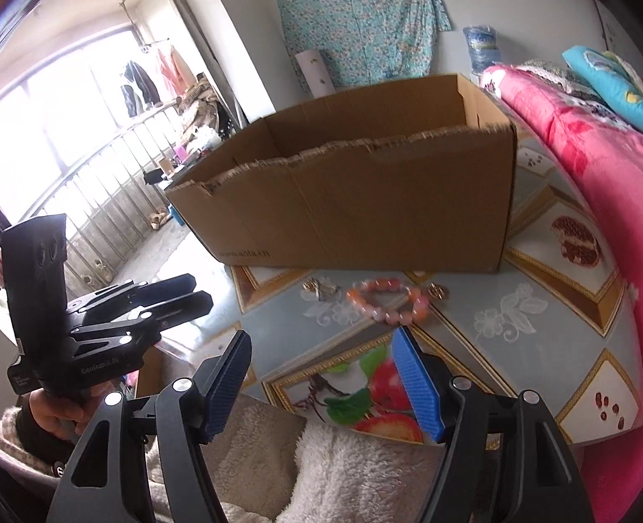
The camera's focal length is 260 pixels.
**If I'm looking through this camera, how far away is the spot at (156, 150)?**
211.4 cm

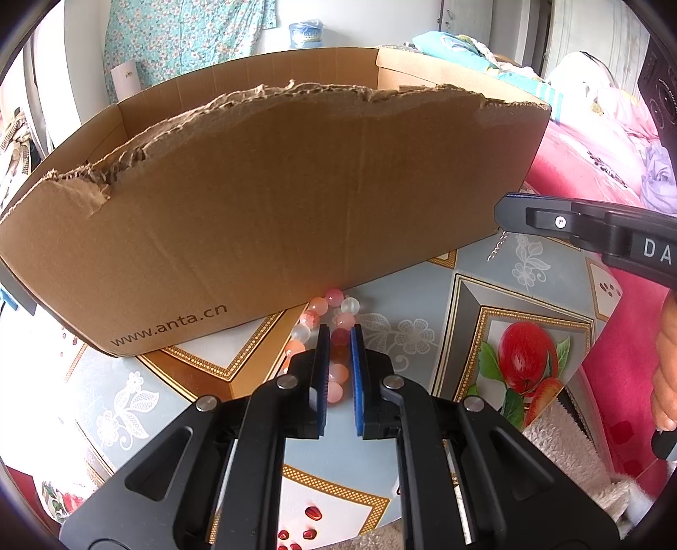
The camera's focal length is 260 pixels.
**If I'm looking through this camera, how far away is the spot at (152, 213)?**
6.5 cm

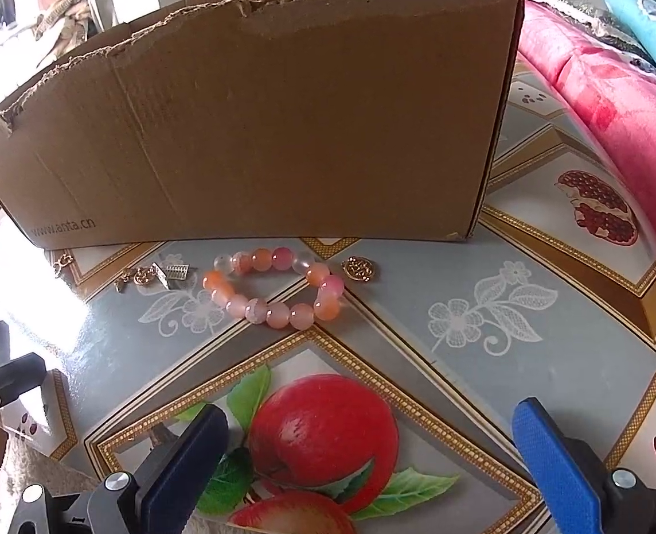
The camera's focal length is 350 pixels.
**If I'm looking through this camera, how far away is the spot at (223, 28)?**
9.0 cm

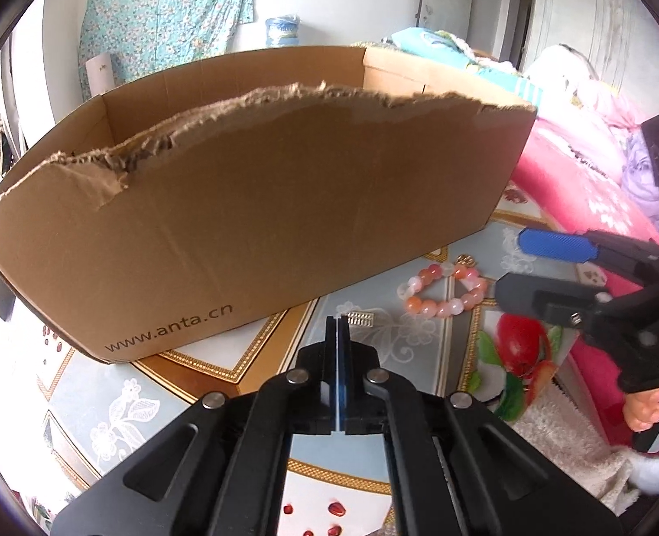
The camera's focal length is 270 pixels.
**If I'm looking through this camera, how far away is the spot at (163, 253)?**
7.9 cm

